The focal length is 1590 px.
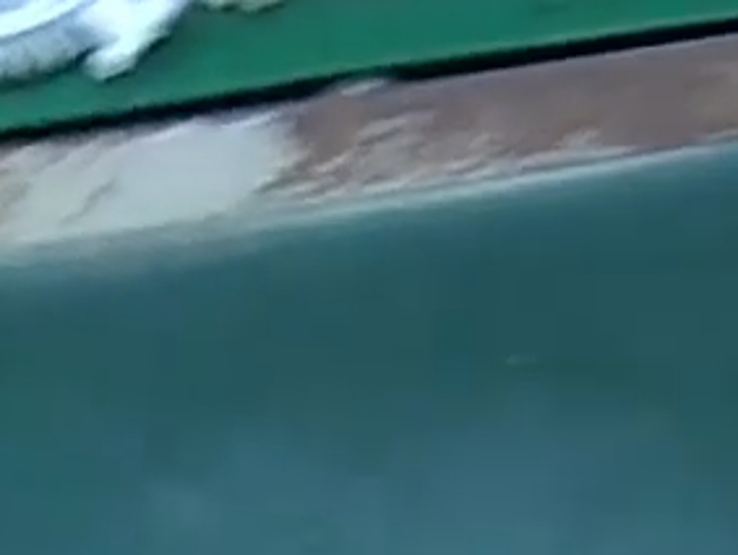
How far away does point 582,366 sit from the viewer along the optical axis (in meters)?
0.408

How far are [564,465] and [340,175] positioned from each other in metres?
0.104

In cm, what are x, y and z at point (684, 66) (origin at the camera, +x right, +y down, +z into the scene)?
(9.5, -6.4, 47.4)

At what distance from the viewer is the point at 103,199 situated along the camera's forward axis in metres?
0.440

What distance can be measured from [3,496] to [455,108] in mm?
163

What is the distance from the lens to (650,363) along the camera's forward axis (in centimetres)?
40.8

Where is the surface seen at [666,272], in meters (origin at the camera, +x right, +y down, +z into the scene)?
(0.078, -0.001, 0.416)

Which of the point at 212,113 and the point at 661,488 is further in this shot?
the point at 212,113

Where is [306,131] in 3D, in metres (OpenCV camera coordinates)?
(-0.018, -0.042, 0.450)

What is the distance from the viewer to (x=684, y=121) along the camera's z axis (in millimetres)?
448

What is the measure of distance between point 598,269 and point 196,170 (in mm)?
115

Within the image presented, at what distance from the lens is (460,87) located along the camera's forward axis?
0.461m

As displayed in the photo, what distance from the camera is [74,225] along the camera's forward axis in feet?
1.435

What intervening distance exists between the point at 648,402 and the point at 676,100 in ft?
0.325

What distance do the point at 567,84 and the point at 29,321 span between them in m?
0.167

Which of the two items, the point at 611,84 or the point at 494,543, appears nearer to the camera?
the point at 494,543

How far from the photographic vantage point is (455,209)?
1.408 feet

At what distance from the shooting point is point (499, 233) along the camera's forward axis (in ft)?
1.391

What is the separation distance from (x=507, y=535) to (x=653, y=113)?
0.134 meters

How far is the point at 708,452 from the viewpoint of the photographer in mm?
399

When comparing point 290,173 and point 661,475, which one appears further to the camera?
point 290,173
